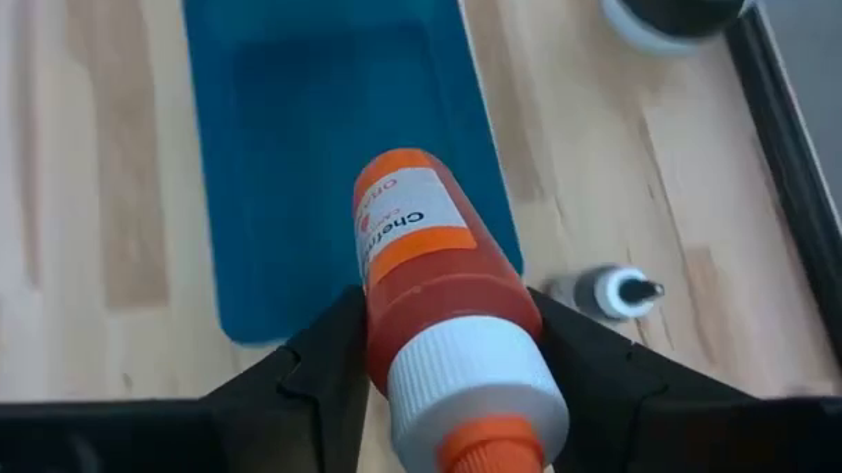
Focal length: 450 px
**Question:** Determine the left-right offset of the tray at (x=329, y=113) from the fingertips. Answer in centimeters.
**Answer:** Left by 7 centimetres.

**Question:** Teleop check — nudging the hand 40 centimetres forward, would it still be short of the tray at (x=329, y=113)?
**Answer:** Nope.

**Question:** Is 1 centimetre more than the distance from the fingertips to the orange bottle at (x=433, y=286)?
**Answer:** Nope.

**Question:** In image space from the wrist cam, does the gripper go up or down toward the tray at (x=329, y=113)?
**Answer:** Up.

